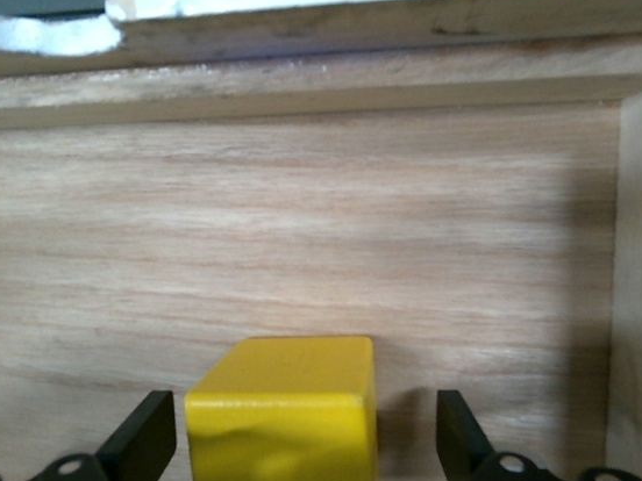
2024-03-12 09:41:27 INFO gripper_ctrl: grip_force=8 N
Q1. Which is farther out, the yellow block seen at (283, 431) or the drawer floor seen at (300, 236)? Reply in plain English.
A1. Measured from the camera, the farther of the yellow block seen at (283, 431) and the drawer floor seen at (300, 236) is the drawer floor.

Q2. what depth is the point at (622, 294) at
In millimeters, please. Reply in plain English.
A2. The point at (622, 294) appears at a camera distance of 148 millimetres.

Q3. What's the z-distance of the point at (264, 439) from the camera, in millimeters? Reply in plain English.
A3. The camera is separated from the point at (264, 439) by 118 millimetres.

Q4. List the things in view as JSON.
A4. ["yellow block", "black gripper fingers", "wooden surface", "wooden edges"]

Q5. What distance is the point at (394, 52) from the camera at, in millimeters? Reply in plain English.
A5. The picture puts the point at (394, 52) at a depth of 118 millimetres.

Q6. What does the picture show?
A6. A yellow block sits between two black gripper fingers over a light wooden surface with raised wooden edges.

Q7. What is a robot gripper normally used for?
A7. It is used to grasp, hold and move objects.

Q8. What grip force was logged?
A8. The logged grip force was 8 N.

